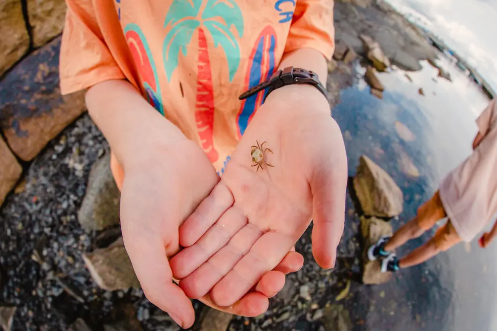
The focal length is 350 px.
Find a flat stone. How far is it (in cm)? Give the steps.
Pixel: (100, 198)
Endpoints: (96, 230), (107, 153)
Apparent size = √((107 − 96)² + (230 − 153)²) = 78 px
True size ≈ 19.0 cm
Depth = focal length × true size ÷ apparent size = 350 × 19.0 ÷ 78 = 85.3 cm
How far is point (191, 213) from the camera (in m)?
0.430
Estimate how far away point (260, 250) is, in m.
0.405
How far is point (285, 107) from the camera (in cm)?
47.2
